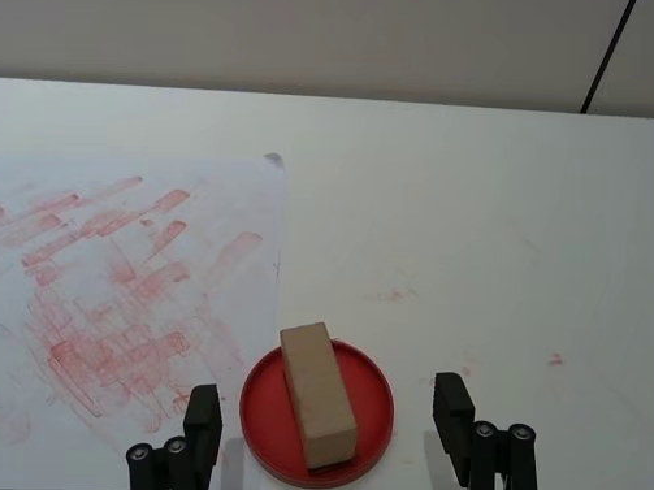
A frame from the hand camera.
Comparing how far the spot at column 265, row 76 and the spot at column 185, row 391 are from the camera, the nearer is the spot at column 185, row 391.
Seen from the camera, of the spot at column 324, row 256 and the spot at column 635, row 449 the further one is the spot at column 324, row 256.
In this image, the depth of the spot at column 102, row 361 is roughly 22.8 cm.
For the spot at column 125, row 195 versus the spot at column 373, row 473, closer to the camera is the spot at column 373, row 473.
